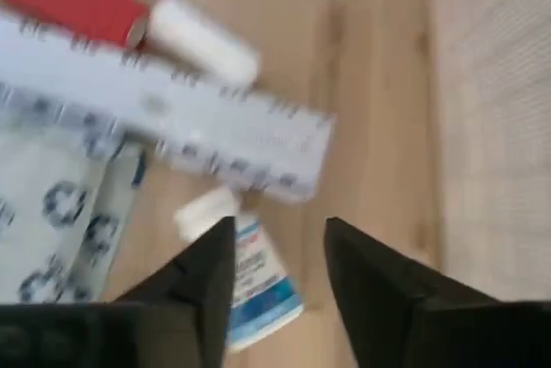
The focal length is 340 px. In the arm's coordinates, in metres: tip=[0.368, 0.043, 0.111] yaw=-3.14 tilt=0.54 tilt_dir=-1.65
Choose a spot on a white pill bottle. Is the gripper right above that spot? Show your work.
White pill bottle: at (259, 286)
Spot straight below the gripper: (267, 238)
Offset right in the picture: about -0.005 m
Offset up in the picture: about -0.026 m
Picture right, in the arm's axes = (cos(yaw), sin(yaw)) = (cos(-3.14), sin(-3.14)) = (-1.000, -0.002)
Picture up, in the arm's axes = (-sin(yaw), cos(yaw)) = (0.002, -1.000)
Move = offset right * picture right + offset up * picture up = -0.005 * (-1.000, -0.002) + (-0.026) * (0.002, -1.000) = (0.005, 0.026) m
New position = tip + move = (0.368, 0.043) + (0.005, 0.026) = (0.373, 0.069) m
Length of the move = sqrt(0.005^2 + 0.026^2) = 0.026 m
Lined up (within 0.02 m)? 0.026 >= 0.02, so no
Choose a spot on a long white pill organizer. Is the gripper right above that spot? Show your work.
Long white pill organizer: at (153, 105)
Spot straight below the gripper: (267, 238)
Offset right in the picture: about -0.068 m
Offset up in the picture: about 0.077 m
Picture right, in the arm's axes = (cos(yaw), sin(yaw)) = (cos(-3.14), sin(-3.14)) = (-1.000, -0.002)
Picture up, in the arm's axes = (-sin(yaw), cos(yaw)) = (0.002, -1.000)
Move = offset right * picture right + offset up * picture up = -0.068 * (-1.000, -0.002) + 0.077 * (0.002, -1.000) = (0.068, -0.077) m
New position = tip + move = (0.368, 0.043) + (0.068, -0.077) = (0.436, -0.034) m
Length of the move = sqrt(0.068^2 + (-0.077)^2) = 0.103 m
Lined up (within 0.02 m)? 0.103 >= 0.02, so no
